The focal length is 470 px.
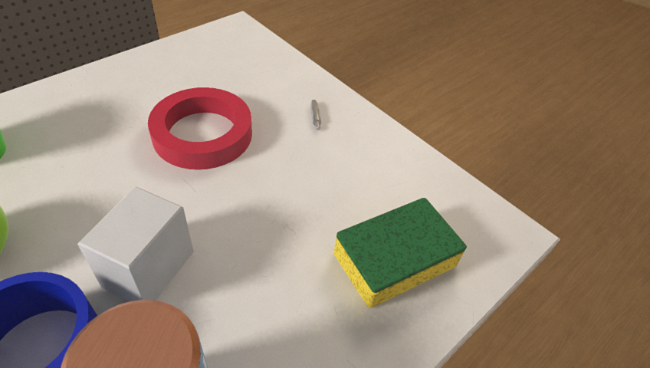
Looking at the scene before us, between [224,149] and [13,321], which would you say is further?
[224,149]

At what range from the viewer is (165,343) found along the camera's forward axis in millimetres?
264

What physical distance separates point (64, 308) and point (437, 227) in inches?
12.81

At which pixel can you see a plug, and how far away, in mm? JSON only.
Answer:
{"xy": [316, 114], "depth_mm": 560}

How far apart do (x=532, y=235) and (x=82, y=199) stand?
0.451 m

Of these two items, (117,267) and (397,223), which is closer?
(117,267)

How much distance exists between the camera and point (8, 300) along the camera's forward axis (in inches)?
13.94

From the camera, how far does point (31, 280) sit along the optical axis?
0.350 meters

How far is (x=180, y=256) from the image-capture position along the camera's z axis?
41.0 cm

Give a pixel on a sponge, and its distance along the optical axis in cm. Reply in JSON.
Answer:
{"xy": [397, 251], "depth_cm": 41.1}

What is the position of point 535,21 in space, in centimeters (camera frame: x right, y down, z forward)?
(116.0, -89.8, 258.9)

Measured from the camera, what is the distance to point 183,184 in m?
0.486

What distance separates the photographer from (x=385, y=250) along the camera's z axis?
41.0 centimetres

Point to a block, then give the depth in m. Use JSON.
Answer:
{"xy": [138, 246], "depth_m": 0.353}

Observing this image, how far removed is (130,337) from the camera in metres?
0.265

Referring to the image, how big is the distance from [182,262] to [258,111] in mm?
225

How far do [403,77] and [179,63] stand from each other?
1645mm

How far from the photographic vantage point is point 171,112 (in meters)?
0.530

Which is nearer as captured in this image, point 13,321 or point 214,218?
point 13,321

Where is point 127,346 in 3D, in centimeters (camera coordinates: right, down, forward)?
(-11.0, 9.0, 26.2)
